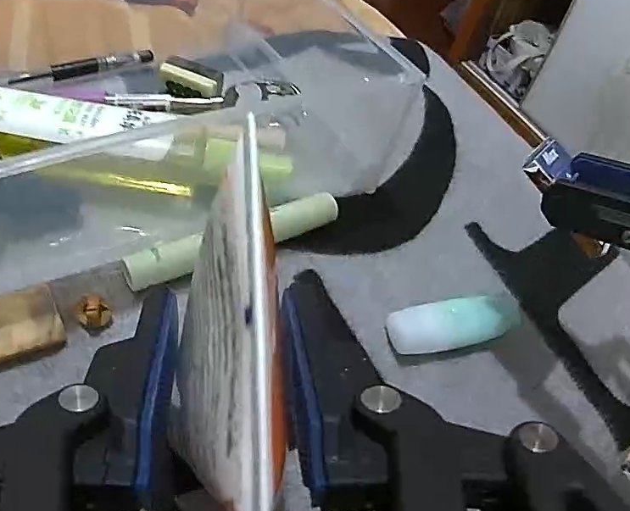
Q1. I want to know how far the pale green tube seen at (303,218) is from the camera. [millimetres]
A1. About 246 millimetres from the camera.

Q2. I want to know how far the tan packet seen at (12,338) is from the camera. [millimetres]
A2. About 173 millimetres from the camera.

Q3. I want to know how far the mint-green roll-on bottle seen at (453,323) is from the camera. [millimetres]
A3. About 230 millimetres from the camera.

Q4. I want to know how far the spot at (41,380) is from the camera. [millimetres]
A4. About 177 millimetres from the camera.

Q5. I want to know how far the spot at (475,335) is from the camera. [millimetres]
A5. About 233 millimetres from the camera.

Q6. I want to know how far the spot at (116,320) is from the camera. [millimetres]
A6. About 203 millimetres from the camera.

